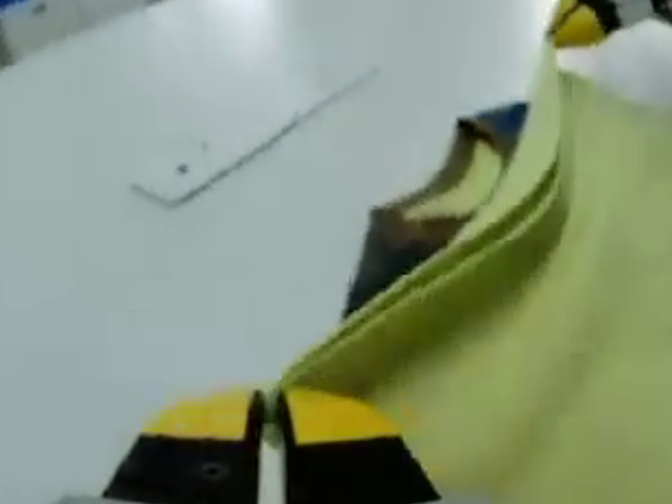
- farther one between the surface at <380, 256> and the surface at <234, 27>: The surface at <234, 27>
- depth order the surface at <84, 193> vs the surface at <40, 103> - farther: The surface at <40, 103>
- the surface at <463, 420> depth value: 0.147 metres
